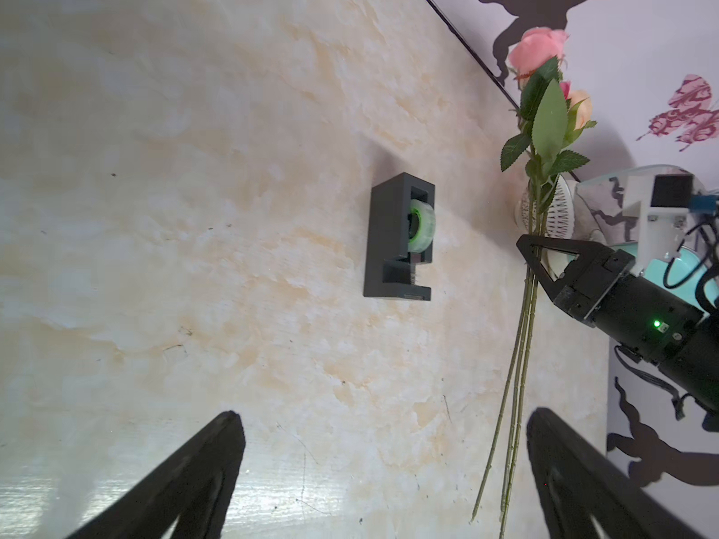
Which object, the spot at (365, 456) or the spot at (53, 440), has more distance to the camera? spot at (365, 456)
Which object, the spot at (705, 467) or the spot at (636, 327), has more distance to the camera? spot at (705, 467)
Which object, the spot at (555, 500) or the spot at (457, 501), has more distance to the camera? spot at (457, 501)
